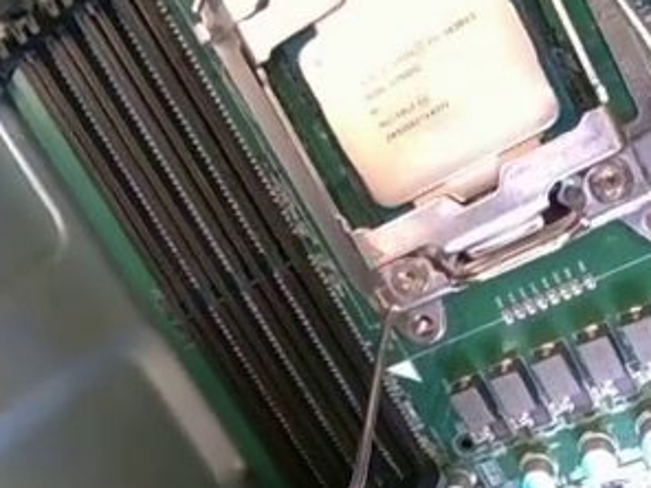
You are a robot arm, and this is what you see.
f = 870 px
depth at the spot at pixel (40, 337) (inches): 7.6
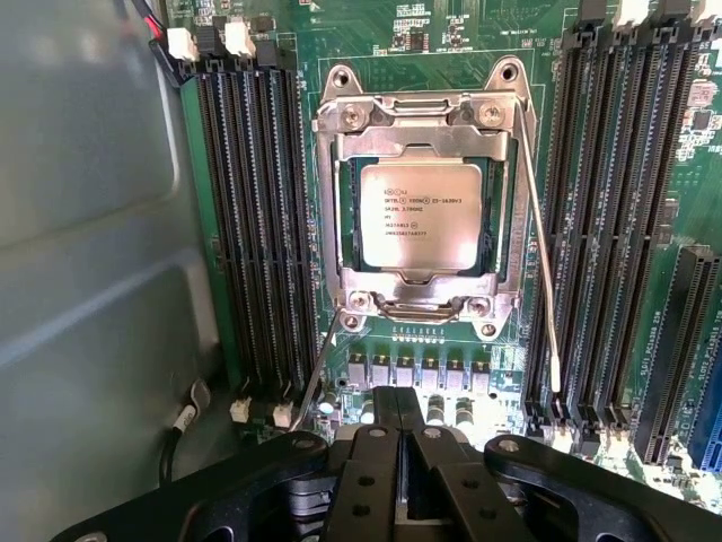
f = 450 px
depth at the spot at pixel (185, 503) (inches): 3.1
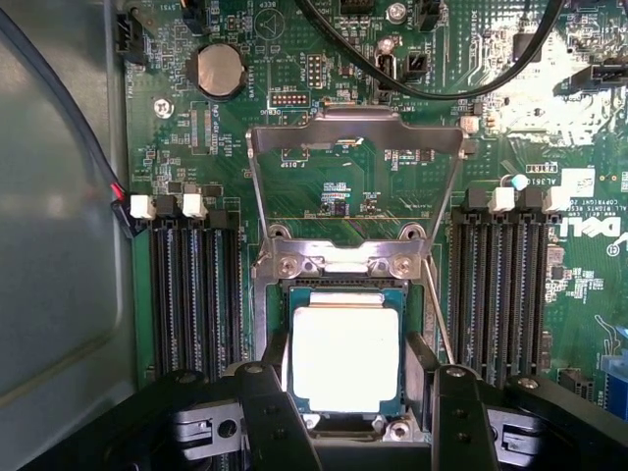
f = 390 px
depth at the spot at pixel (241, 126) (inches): 6.3
